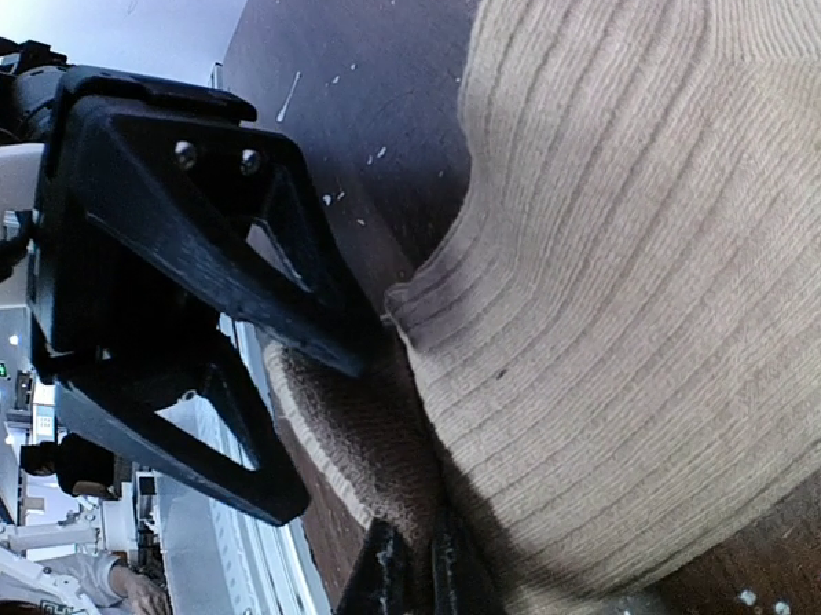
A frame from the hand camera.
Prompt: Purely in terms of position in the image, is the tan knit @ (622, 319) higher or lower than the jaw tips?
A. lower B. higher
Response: B.

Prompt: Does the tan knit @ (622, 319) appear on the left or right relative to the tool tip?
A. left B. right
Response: B.

